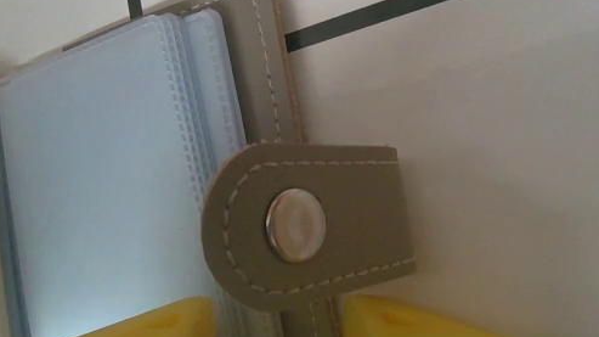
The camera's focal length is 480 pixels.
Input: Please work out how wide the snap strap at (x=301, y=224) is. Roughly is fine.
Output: 2 cm or so.
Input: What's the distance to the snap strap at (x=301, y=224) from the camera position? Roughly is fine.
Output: 6 cm.
